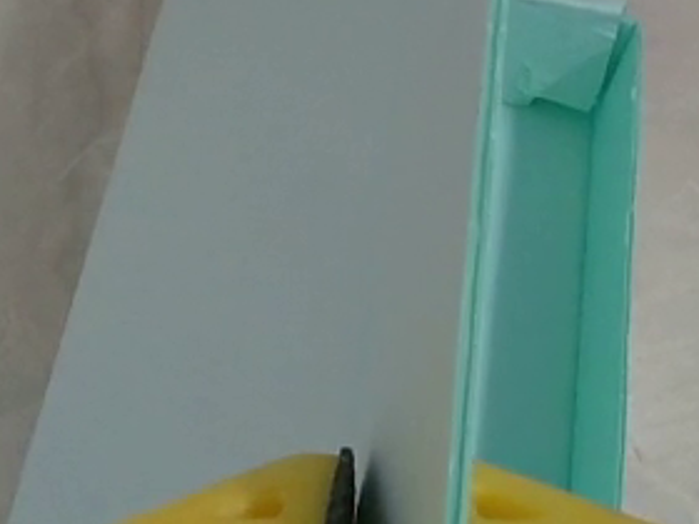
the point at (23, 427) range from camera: 23 cm.
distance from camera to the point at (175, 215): 16 cm.
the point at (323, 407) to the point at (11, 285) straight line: 16 cm.
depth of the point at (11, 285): 24 cm.
